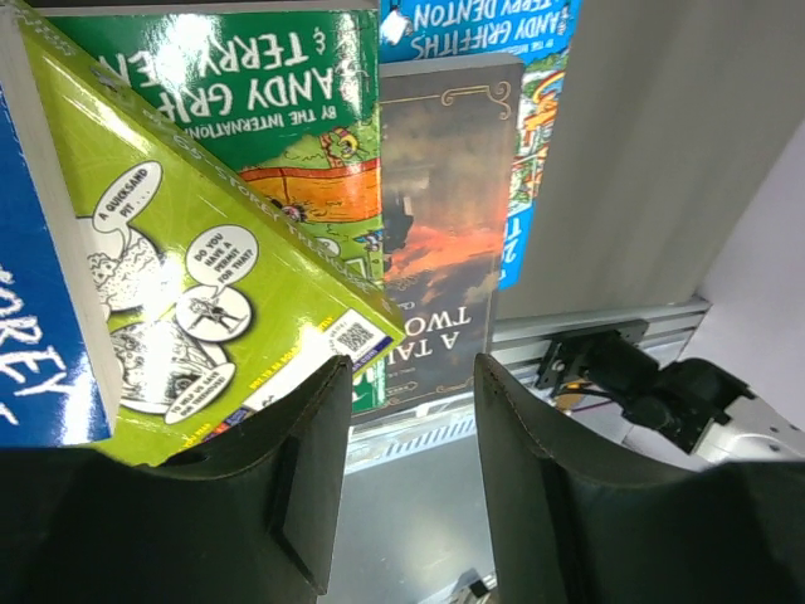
Operator: If a plan requires the blue book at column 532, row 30 to be right of the gripper in the camera view, is that requirement met?
Robot: Yes.
Operator: If someone wants the gripper to touch the blue book, which way, right or left, should they move it in the camera's view?
Robot: Right.
